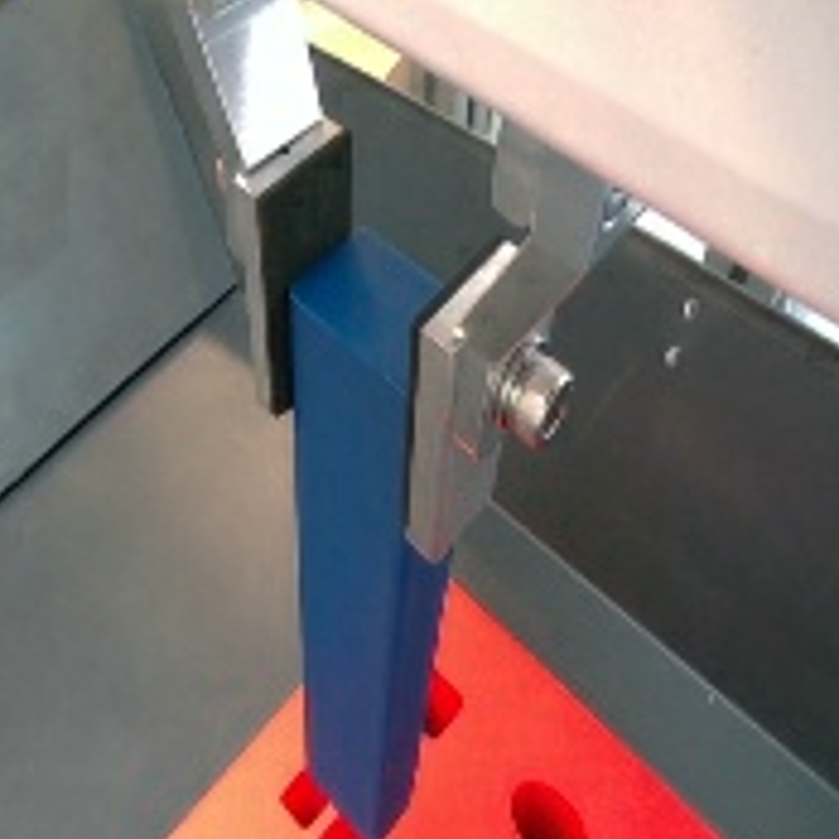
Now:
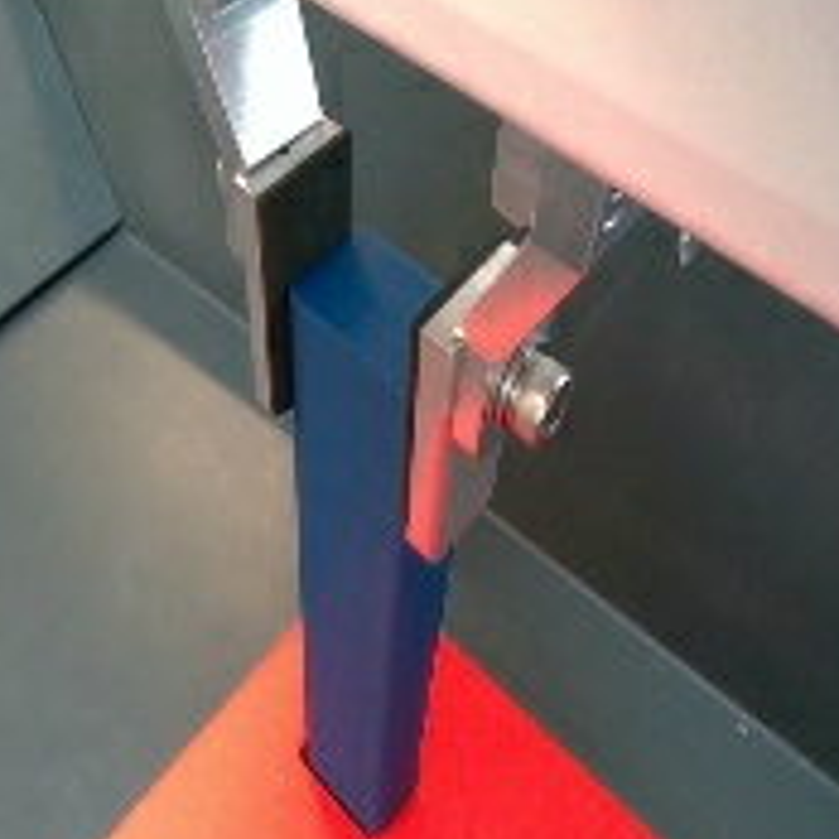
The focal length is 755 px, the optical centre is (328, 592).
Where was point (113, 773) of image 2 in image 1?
[247, 701]
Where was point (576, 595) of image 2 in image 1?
[584, 581]
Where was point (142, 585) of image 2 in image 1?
[261, 568]
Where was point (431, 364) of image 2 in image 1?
moved
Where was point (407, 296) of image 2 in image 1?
on the gripper
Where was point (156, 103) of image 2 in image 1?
hidden
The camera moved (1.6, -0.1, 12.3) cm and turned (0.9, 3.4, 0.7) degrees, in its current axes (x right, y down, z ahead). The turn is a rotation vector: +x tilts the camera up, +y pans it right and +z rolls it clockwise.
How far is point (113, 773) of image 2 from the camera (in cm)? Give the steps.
Same point in image 1: (247, 701)
Lens distortion: small, but non-square pixels can throw off triangulation
Depth by eye ~ 30.4 cm
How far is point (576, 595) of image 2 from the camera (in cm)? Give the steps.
Same point in image 1: (584, 581)
Lens distortion: small
Corrected for the turn = (584, 581) rotated by (-0.9, -3.4, -0.7) degrees = (535, 590)
Parallax in x = 535 - 576 = -41 px
Pixels from centre = 535 - 328 = 207 px
Depth = (focal length * move right - pixels from centre * move ahead) / parallax = (755 * 1.6 - 207 * 12.3) / (-41) = (1208 - 2546.1) / (-41) = -1338.1 / (-41) = 32.6 cm
